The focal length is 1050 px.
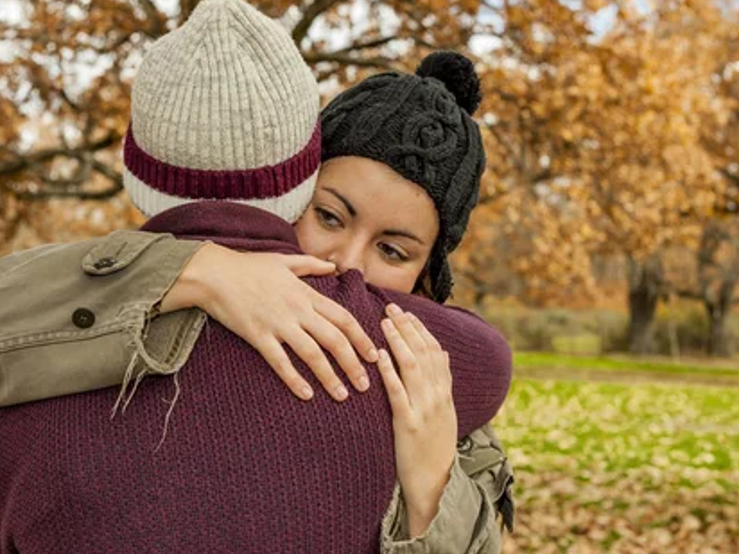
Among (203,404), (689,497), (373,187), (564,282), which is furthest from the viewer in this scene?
(564,282)

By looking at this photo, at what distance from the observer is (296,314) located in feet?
4.77

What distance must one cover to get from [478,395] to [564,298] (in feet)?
142

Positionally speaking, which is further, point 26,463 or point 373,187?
point 373,187

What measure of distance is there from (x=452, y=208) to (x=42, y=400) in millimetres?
902

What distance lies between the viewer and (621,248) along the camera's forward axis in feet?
71.0

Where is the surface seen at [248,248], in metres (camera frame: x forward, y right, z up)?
(1.55, -0.18, 0.04)

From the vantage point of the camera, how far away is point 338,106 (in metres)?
2.07

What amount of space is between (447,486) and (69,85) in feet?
44.6

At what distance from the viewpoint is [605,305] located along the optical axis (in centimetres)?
4598

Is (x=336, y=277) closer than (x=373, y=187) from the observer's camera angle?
Yes

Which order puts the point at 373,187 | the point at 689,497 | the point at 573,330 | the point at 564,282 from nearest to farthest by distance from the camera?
the point at 373,187 < the point at 689,497 < the point at 564,282 < the point at 573,330

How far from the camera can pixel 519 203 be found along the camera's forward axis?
1569 centimetres

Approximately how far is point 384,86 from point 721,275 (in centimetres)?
3864

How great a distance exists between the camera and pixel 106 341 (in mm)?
1402

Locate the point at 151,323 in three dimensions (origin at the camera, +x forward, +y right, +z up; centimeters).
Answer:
(146, -30, -6)

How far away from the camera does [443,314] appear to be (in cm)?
170

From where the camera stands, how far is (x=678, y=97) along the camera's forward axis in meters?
12.8

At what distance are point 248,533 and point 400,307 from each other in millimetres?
438

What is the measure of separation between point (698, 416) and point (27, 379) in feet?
49.7

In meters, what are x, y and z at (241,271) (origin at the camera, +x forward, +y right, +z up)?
(1.48, -0.18, 0.01)

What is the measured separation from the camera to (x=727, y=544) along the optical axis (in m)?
8.12
